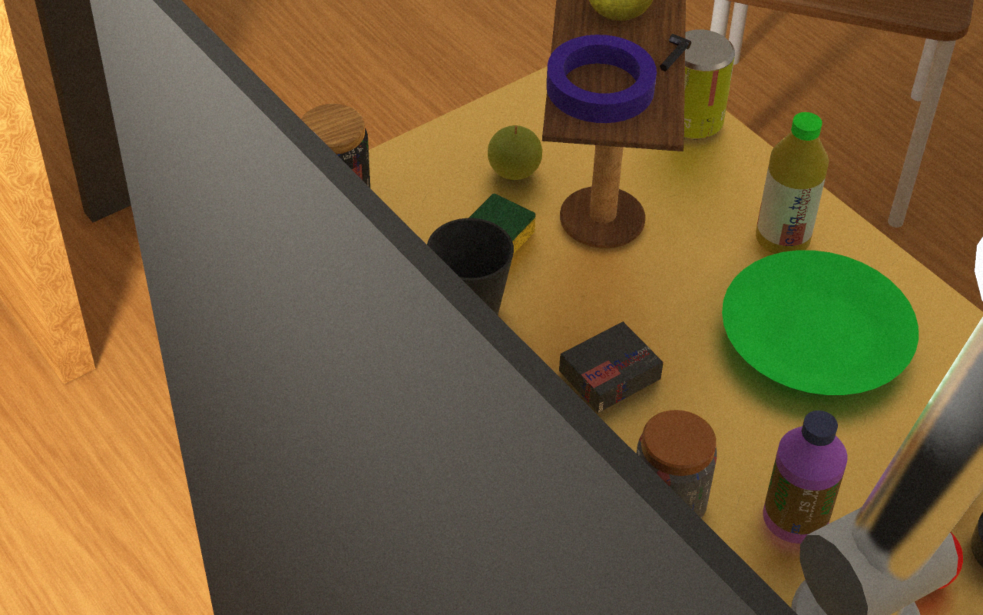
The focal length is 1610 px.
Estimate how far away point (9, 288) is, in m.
2.712
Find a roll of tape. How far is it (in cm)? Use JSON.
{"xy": [600, 102], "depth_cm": 154.9}
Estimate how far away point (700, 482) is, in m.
1.461
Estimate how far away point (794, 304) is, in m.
1.709
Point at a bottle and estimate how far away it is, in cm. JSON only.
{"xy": [805, 478], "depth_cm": 143.5}
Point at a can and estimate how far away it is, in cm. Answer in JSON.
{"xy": [706, 82], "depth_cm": 182.3}
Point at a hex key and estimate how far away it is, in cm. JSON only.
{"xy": [676, 51], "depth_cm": 162.9}
